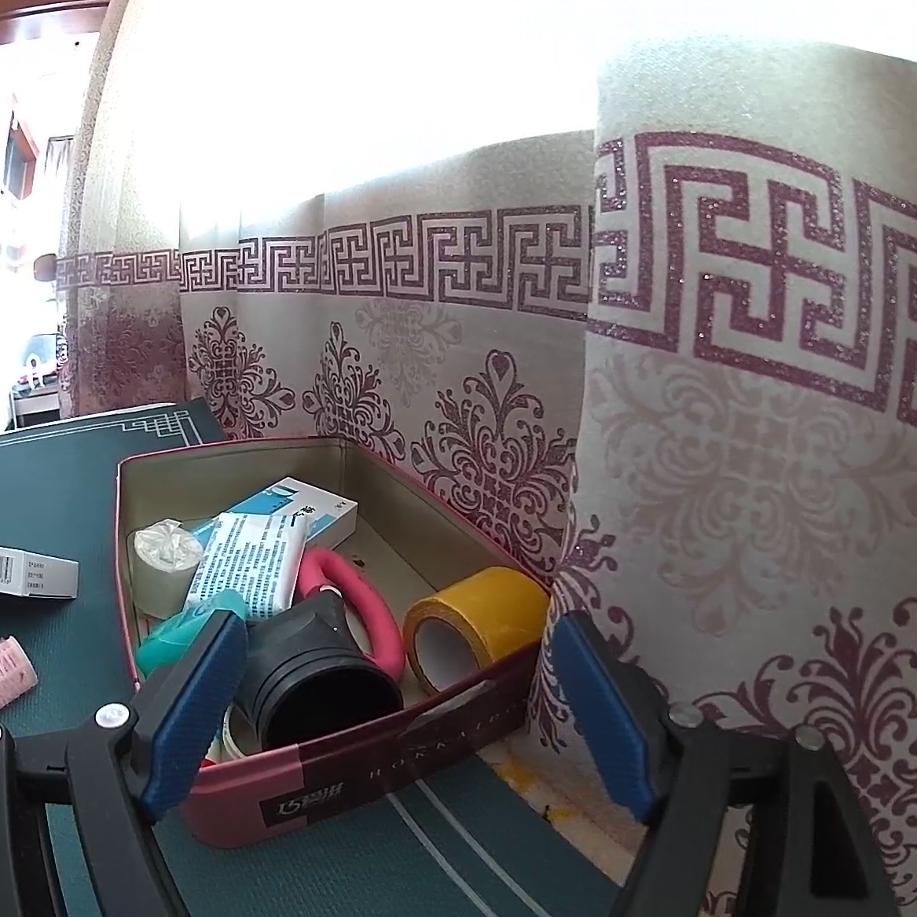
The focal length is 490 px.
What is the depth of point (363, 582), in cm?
26.6
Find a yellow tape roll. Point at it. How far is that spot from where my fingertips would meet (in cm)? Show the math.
Where the fingertips would meet: pixel (404, 623), depth ≈ 12.9 cm
Yellow tape roll: pixel (493, 612), depth ≈ 19.3 cm
Ahead = object depth - fingertip depth = 19.3 - 12.9 = 6.4 cm
Right of the fingertips ≈ 3.7 cm
Down from the fingertips ≈ 1.4 cm
Straight-line distance = √(ahead² + right² + down²) = √(6.4² + 3.7² + 1.4²) = 7.5 cm
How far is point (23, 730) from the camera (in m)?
0.153
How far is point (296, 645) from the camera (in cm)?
15.4
